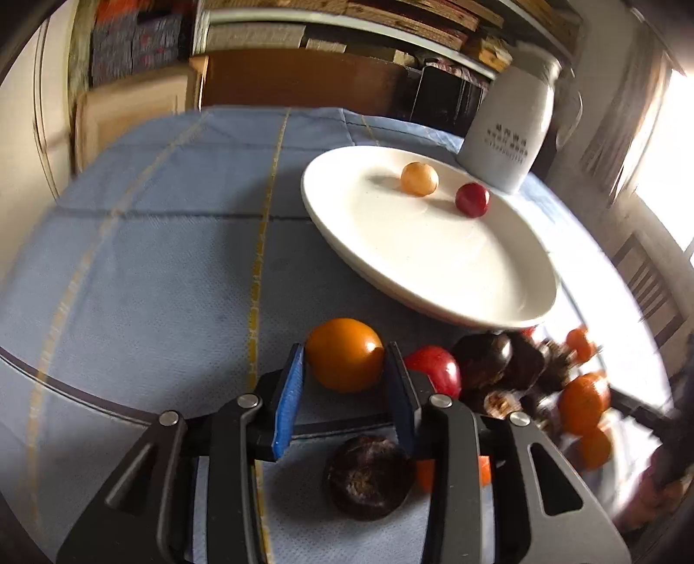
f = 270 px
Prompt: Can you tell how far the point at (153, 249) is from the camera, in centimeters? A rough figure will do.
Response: roughly 17 cm

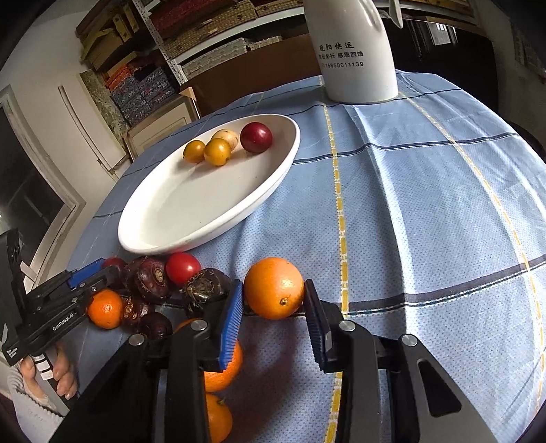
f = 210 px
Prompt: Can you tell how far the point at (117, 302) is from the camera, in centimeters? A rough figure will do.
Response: roughly 16 cm

